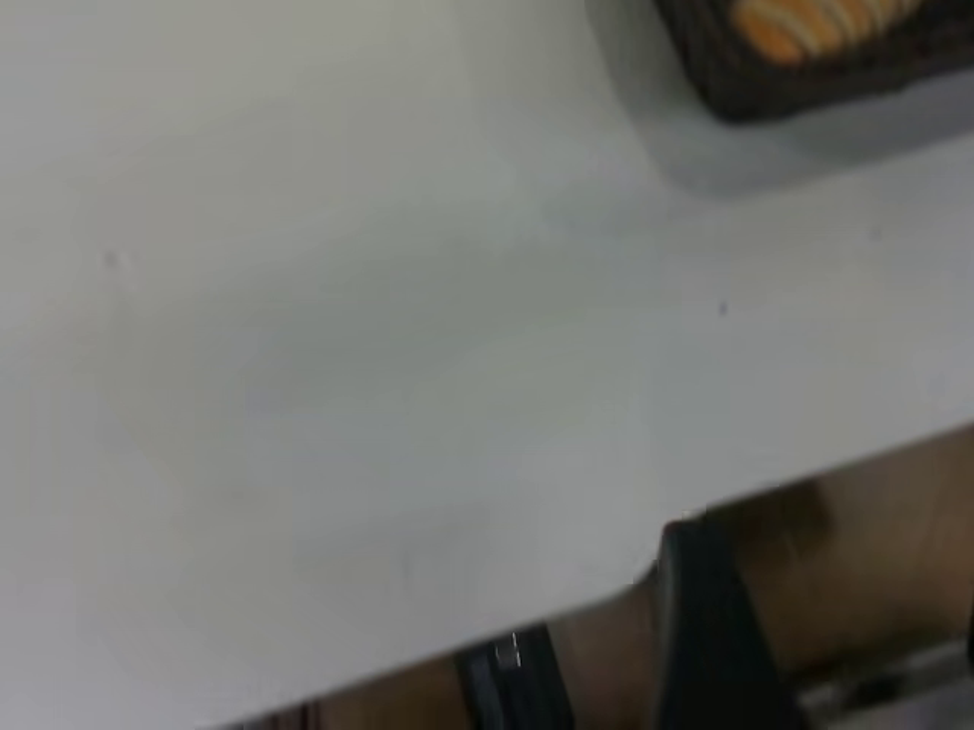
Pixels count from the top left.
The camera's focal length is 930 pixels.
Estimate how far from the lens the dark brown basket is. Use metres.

0.414 m

